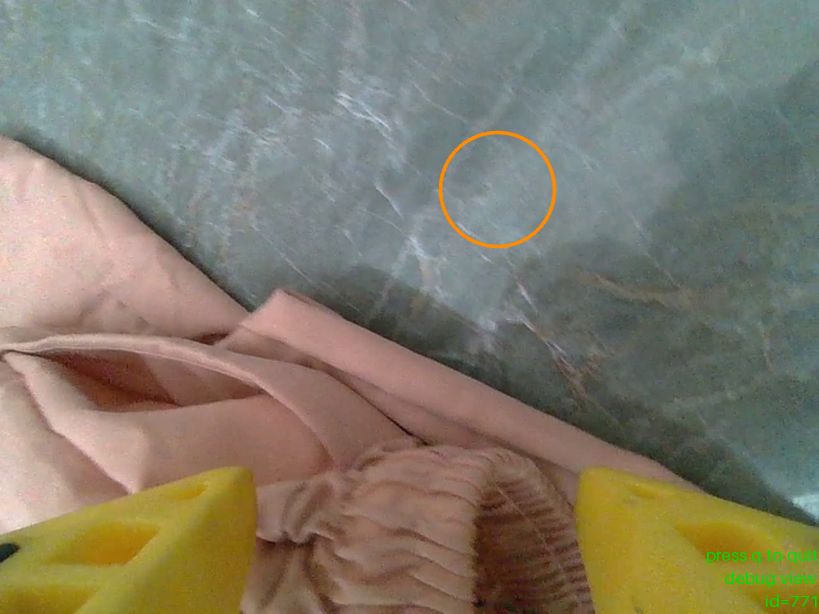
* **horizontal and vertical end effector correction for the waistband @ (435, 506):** 0cm to the right, 1cm down
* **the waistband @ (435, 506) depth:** 10cm
